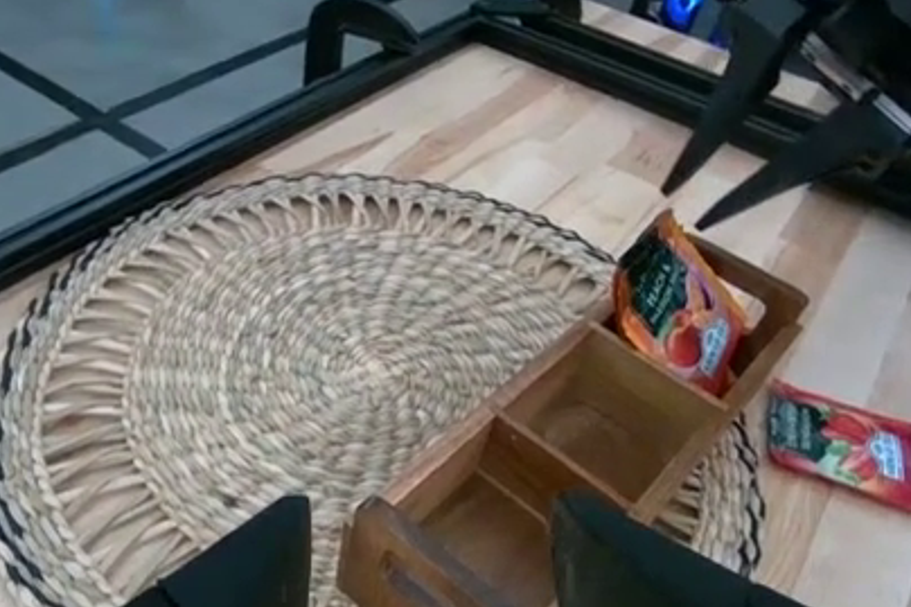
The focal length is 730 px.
Q1. Is the red strawberry sachet near <844, 443> down or up from the orange tea sachet near <677, 308> as it appears in the image?
A1. Down

Q2. Tell me: which way should the gripper move sideways to line up with the red strawberry sachet near <844, 443>, left or right?
A2. Right

Q3. If the gripper heads right from where it is now, is it moving away from the orange tea sachet near <677, 308>?
A3. No

